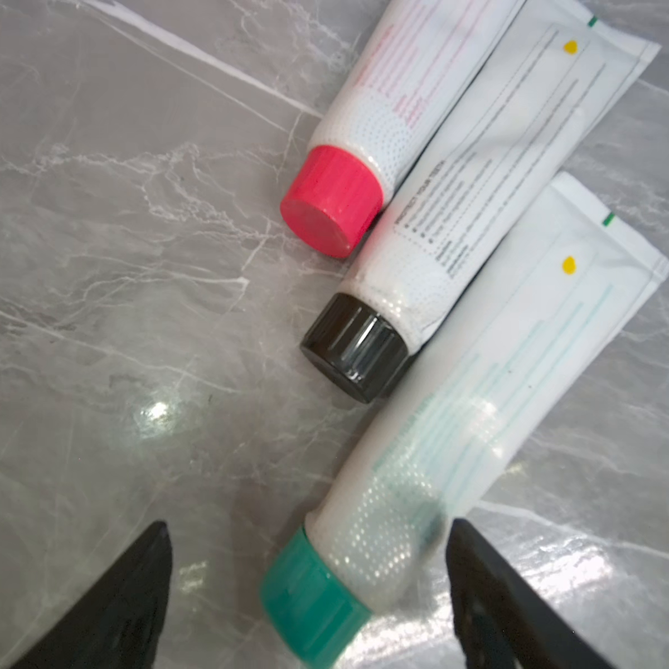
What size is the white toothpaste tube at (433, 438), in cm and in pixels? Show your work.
Physical span ≈ 16.0 cm
Edge pixels: (276, 628), (617, 218)
Span in pixels = √((617 - 276)² + (628 - 218)²) = 533 px
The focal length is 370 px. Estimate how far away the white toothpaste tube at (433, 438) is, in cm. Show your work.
Depth = focal length · physical span / span in pixels = 370 · 16.0 / 533 = 11.1 cm
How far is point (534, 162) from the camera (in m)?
0.118
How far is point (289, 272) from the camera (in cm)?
13.5
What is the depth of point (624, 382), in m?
0.126
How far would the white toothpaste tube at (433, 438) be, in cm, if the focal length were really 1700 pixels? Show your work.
Depth = focal length · physical span / span in pixels = 1700 · 16.0 / 533 = 51.0 cm
